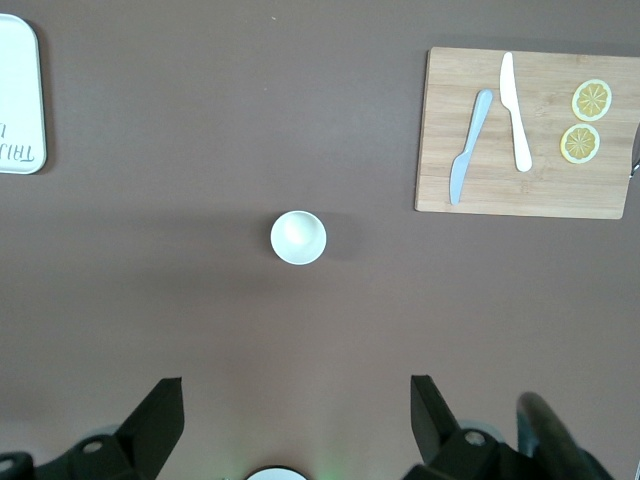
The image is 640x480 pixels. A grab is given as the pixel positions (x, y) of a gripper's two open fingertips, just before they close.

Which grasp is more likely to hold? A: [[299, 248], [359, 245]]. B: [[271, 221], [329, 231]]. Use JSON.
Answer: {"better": "B", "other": "slips"}

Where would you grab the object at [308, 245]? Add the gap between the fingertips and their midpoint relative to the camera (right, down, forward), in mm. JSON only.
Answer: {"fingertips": [[269, 227], [328, 241]], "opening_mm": 90, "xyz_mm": [-35, -11, 583]}

